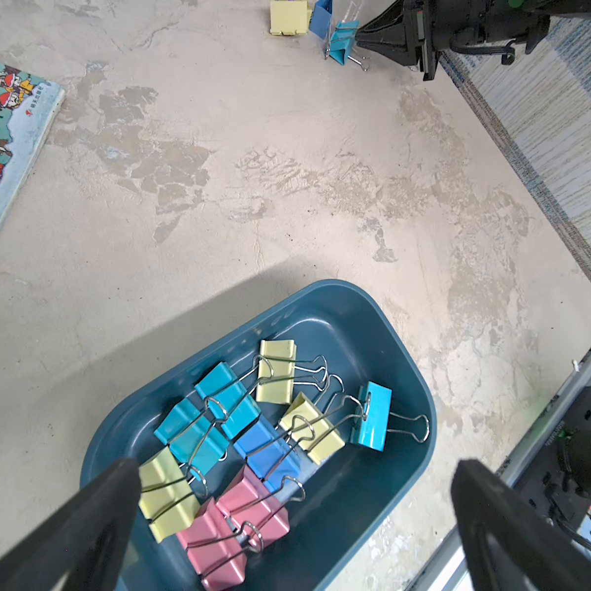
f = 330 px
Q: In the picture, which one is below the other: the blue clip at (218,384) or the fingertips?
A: the fingertips
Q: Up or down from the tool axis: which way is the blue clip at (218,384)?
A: down
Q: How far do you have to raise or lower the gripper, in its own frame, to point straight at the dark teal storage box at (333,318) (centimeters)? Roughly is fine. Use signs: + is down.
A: 9
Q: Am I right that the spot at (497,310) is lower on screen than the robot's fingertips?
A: no
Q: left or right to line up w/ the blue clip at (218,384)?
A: left
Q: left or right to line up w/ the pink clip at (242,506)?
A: left
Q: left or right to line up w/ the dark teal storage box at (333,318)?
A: right
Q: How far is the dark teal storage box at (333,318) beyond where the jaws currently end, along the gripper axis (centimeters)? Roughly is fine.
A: 22
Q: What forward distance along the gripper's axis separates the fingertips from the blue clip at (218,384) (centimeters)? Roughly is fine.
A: 14
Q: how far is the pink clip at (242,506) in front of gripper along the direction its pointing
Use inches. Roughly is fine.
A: 4
